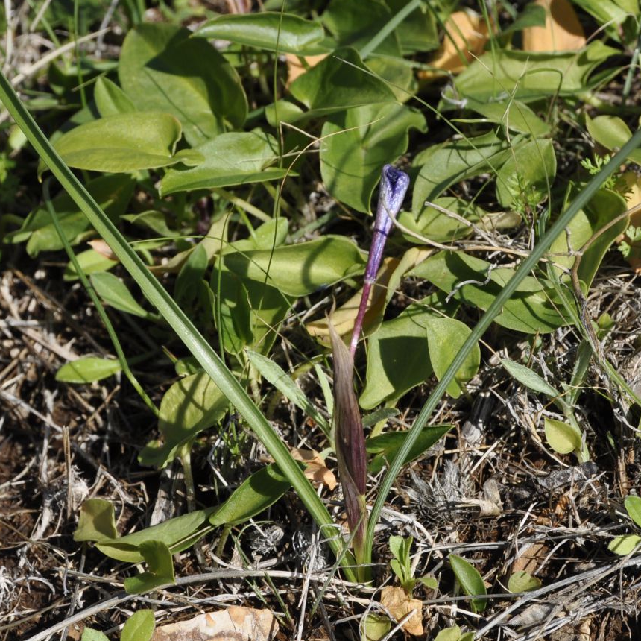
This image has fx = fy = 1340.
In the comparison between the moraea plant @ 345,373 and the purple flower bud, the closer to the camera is the moraea plant.
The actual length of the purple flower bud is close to 6.8cm.
